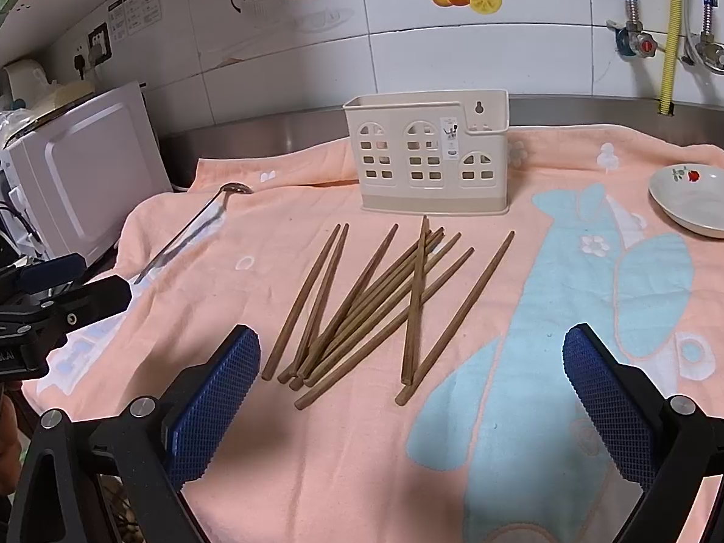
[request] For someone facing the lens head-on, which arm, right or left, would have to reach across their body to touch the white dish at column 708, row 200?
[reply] right
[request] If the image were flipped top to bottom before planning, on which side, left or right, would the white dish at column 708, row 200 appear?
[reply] right
